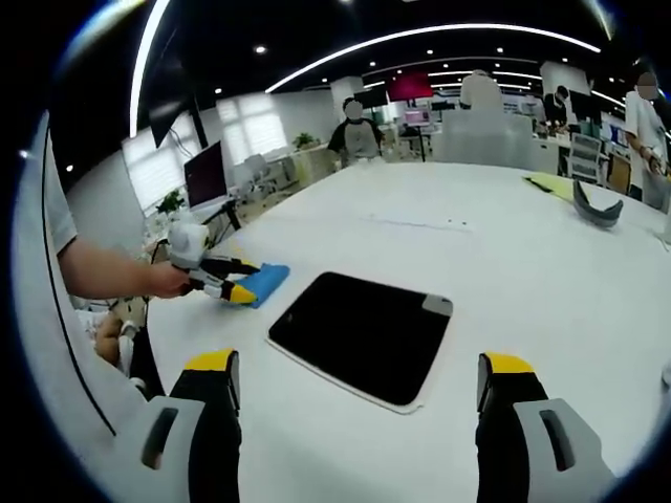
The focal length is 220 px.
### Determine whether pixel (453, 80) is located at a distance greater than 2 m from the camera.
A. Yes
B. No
A.

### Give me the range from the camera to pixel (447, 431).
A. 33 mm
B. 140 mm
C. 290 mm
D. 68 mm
B.

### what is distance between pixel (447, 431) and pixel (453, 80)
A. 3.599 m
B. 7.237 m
B.

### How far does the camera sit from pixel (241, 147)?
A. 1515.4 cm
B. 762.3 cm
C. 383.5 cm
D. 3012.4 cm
C.

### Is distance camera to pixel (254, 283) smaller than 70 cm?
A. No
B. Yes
B.

